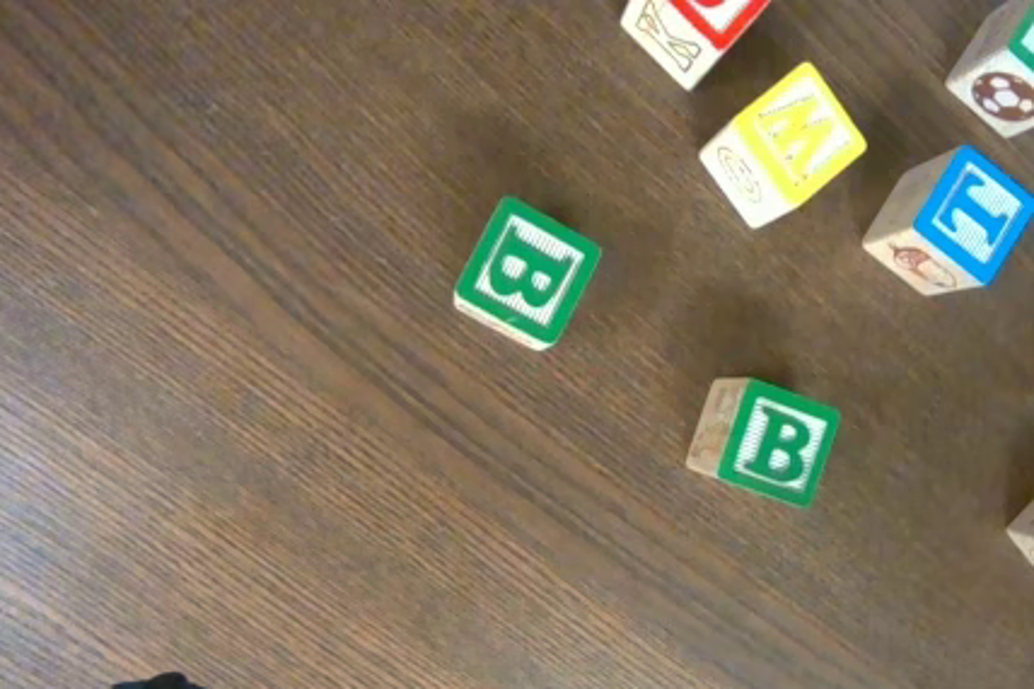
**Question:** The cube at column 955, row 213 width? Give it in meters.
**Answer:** The cube at column 955, row 213: about 0.039m.

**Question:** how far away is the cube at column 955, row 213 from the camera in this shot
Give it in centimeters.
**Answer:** About 22.5cm from the camera.

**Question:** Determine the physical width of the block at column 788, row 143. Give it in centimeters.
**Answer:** 4.0cm wide.

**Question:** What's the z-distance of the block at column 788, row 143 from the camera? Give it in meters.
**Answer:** 0.216m, roughly.

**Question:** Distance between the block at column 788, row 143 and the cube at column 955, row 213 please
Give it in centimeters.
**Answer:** I'd say 5.4cm.

